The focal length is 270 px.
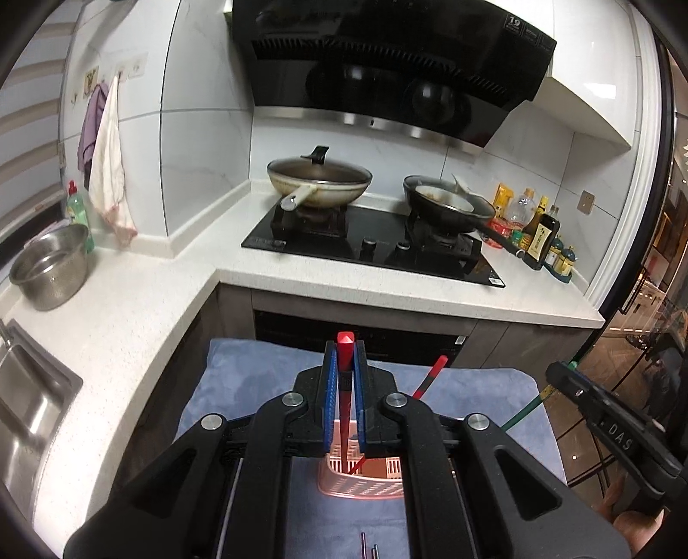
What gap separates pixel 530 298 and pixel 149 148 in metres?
1.09

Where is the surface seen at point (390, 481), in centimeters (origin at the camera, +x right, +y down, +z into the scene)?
(4.2, 18.5, 18.8)

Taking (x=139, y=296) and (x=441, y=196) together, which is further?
(x=441, y=196)

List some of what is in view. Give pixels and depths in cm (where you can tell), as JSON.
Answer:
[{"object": "blue cloth", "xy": [258, 387], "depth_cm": 39.7}, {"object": "red chopstick", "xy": [345, 387]}, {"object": "white L-shaped counter", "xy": [344, 284], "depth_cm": 58.4}, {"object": "pink slotted utensil basket", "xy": [360, 482], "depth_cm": 19.9}, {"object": "hob", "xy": [369, 245], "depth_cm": 68.5}, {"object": "sink", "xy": [26, 409]}]

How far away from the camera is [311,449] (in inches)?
2.44

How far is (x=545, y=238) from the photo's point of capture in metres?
0.79

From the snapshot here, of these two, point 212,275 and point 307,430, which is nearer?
point 307,430

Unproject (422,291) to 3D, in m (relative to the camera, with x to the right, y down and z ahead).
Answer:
(0.182, 0.030, 0.607)

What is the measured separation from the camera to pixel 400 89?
2.265ft

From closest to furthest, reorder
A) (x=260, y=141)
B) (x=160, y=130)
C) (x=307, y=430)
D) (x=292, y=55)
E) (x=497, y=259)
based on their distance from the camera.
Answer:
(x=307, y=430) < (x=160, y=130) < (x=292, y=55) < (x=497, y=259) < (x=260, y=141)

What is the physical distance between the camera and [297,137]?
92.1cm

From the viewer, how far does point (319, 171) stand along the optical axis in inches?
27.47

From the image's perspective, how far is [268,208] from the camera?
894 millimetres

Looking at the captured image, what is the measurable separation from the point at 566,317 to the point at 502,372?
0.39m

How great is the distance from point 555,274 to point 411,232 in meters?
0.67

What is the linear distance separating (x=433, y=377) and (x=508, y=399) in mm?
363

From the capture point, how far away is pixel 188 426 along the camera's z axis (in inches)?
12.05

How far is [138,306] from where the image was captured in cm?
40.6
